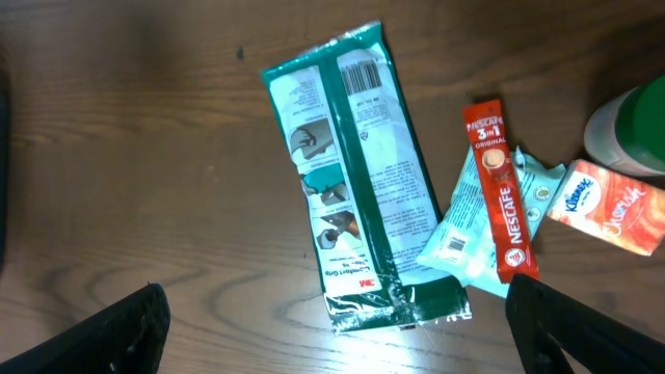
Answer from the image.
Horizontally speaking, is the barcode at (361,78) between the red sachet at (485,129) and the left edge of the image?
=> yes
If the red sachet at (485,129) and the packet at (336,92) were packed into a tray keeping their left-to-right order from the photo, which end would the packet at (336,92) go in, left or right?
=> left
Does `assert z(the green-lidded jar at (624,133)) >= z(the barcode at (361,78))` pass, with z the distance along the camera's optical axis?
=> no
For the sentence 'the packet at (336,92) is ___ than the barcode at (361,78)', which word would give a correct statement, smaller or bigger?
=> bigger
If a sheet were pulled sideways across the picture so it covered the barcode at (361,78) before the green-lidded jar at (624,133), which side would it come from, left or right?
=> left
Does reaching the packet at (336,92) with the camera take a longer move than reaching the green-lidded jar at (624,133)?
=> yes
